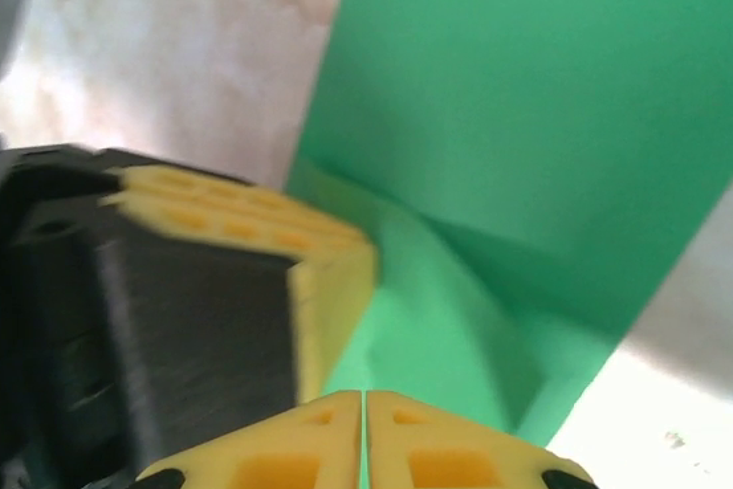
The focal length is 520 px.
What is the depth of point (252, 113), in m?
0.155
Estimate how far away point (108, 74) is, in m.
0.198
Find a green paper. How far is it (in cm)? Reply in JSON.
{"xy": [552, 73], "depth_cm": 10.4}
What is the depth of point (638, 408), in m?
0.105
